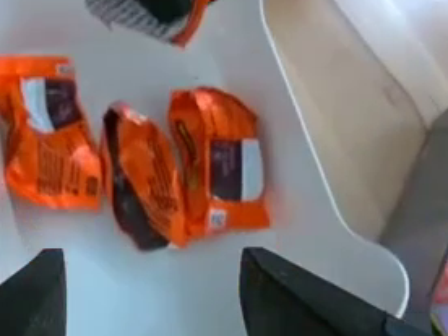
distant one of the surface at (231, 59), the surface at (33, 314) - The surface at (231, 59).
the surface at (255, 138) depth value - 260 mm.
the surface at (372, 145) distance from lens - 318 mm.
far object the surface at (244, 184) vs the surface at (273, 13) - The surface at (273, 13).
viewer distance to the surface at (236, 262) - 263 mm.
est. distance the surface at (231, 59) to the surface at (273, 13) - 64 mm.
